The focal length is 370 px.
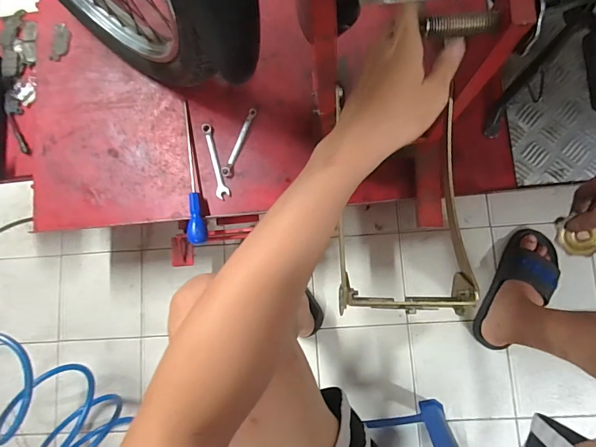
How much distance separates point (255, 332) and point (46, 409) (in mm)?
829

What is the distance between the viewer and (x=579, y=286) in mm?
788

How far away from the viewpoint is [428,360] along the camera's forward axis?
0.798 meters

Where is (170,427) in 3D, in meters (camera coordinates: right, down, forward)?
(-0.078, 0.125, 0.229)

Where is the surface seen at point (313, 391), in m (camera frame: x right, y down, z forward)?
(0.016, 0.173, 0.386)

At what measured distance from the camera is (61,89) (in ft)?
2.390

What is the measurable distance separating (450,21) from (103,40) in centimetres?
65.4

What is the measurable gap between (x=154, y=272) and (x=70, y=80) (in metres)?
0.431

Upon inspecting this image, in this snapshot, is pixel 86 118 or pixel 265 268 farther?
pixel 86 118

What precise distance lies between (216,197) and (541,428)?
597mm

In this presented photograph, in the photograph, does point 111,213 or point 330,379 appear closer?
point 111,213

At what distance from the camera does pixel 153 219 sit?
2.314ft

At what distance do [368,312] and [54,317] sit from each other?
709 mm

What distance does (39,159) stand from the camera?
2.359 feet

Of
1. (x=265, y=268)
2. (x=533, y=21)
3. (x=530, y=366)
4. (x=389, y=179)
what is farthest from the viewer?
(x=530, y=366)

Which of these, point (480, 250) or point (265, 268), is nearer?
point (265, 268)

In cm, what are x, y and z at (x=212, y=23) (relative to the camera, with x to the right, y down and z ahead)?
(-9.5, -22.3, 41.9)

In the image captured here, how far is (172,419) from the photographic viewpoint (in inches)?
9.13

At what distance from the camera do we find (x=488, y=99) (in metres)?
0.679

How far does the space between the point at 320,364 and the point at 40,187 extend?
2.161ft

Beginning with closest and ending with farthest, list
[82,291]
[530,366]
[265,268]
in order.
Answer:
1. [265,268]
2. [530,366]
3. [82,291]

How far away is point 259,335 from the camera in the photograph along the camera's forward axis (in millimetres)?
257

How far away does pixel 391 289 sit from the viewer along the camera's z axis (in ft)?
2.683
